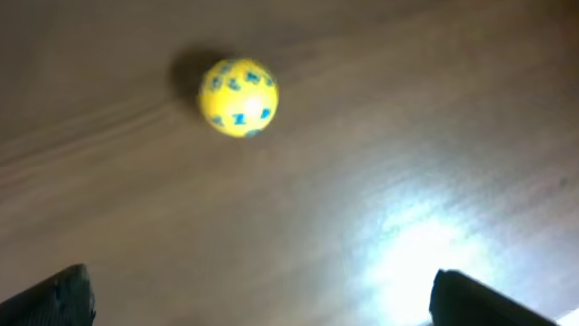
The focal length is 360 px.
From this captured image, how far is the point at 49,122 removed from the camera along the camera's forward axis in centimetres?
31.1

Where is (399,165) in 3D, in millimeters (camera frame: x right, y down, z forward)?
(113, 2, 383)

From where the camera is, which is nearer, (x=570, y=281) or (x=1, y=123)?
(x=1, y=123)

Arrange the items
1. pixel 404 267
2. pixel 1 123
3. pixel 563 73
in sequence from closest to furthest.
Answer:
pixel 1 123 < pixel 404 267 < pixel 563 73

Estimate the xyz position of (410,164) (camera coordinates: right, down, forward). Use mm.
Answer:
(125, 1, 386)

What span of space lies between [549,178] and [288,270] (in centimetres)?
31.0

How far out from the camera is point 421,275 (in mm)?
395

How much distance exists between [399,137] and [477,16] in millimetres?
156

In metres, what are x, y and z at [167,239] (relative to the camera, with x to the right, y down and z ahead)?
(-0.116, 0.072, 0.339)

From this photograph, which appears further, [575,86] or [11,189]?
[575,86]

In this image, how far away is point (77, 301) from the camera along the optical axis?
8.5 centimetres

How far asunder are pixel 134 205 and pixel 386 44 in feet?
0.965

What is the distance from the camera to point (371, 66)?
37.1 centimetres

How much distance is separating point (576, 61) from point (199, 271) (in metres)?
0.467

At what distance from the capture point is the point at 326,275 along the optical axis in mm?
374

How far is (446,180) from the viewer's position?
15.56 inches

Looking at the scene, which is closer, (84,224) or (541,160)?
(84,224)

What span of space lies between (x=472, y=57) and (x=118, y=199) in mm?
387

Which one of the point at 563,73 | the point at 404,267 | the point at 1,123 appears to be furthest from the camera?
the point at 563,73

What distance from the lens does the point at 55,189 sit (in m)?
0.316

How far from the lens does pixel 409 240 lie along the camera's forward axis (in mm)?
390

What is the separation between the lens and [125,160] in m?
0.327

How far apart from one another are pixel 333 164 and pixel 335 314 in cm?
15.4
